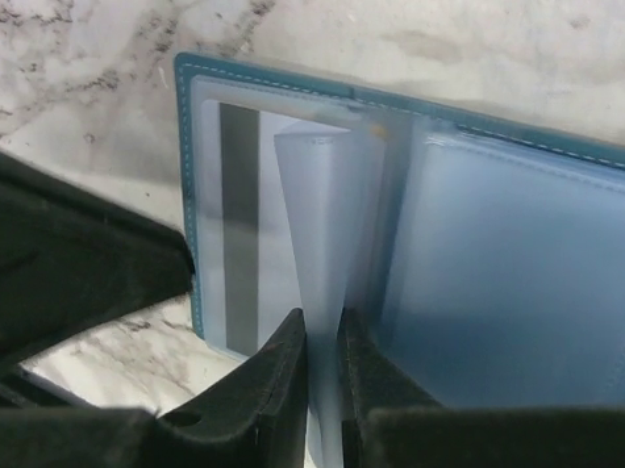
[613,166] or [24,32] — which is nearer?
[613,166]

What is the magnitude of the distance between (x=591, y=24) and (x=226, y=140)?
10.0 centimetres

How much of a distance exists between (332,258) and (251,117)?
4.6cm

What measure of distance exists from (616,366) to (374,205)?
6.6cm

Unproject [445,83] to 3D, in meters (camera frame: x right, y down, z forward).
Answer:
(0.030, -0.034, 0.117)

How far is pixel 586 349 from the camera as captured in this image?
110mm

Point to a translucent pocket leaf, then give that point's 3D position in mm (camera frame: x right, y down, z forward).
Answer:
(329, 183), at (5, -13, 136)

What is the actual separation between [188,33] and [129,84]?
3.4cm

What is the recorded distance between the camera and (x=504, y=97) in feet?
0.362

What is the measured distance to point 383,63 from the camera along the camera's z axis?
124mm

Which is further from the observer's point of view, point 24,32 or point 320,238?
point 24,32

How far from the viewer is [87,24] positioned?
0.586 feet

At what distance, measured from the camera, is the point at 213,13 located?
0.148m

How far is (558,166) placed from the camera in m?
0.103

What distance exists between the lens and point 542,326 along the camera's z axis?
0.114 meters

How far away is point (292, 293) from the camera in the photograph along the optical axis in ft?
0.532

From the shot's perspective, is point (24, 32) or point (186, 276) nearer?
point (186, 276)

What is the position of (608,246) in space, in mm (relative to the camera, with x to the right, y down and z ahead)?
(60, 3, 101)
